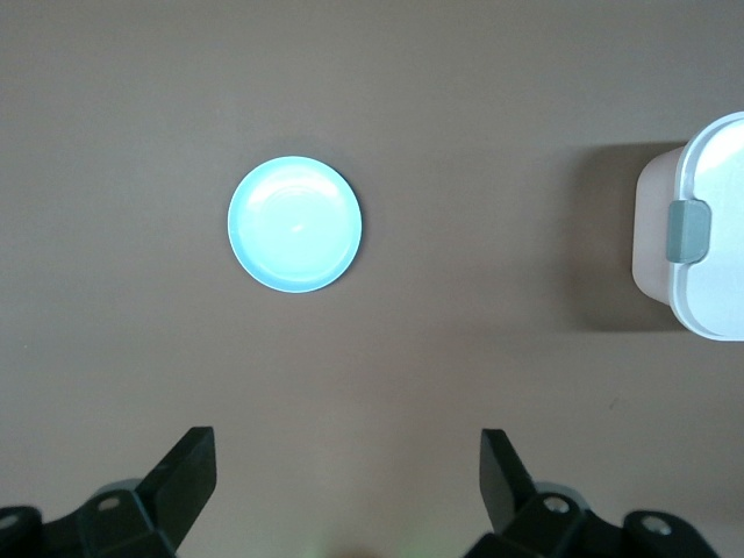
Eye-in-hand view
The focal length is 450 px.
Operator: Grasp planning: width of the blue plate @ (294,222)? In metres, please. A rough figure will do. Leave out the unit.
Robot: 0.19
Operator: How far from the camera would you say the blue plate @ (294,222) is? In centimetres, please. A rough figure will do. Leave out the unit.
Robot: 63
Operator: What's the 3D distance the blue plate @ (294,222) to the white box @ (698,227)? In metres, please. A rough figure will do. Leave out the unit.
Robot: 0.48
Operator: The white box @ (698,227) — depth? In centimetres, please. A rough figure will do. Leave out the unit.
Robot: 46
